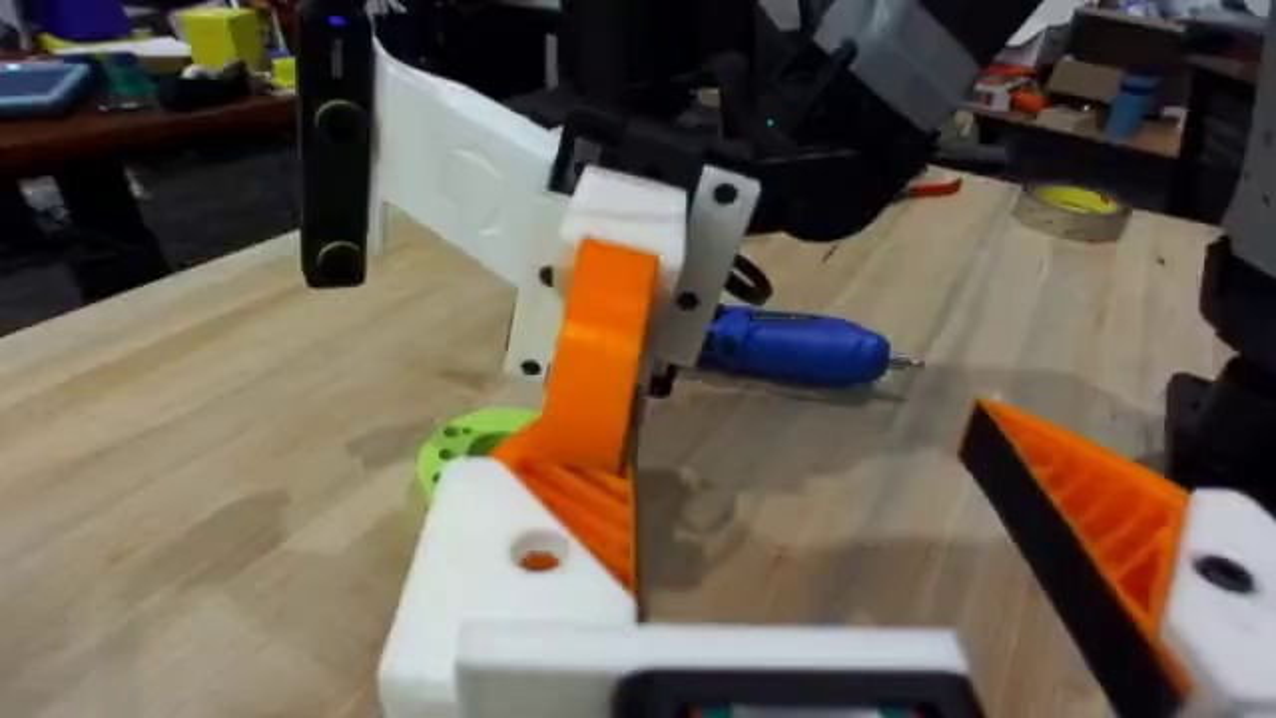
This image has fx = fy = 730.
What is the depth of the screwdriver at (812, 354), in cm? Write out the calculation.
Actual span ≈ 4.7 cm
Edge pixels: (808, 386), (817, 316)
Span in pixels = √((817 − 808)² + (386 − 316)²) = 71 px
Depth = focal length × actual span / span in pixels = 730 × 4.7 / 71 = 48.3 cm
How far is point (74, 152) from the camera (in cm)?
117.6
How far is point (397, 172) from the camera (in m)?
0.285
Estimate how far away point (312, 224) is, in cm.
29.3
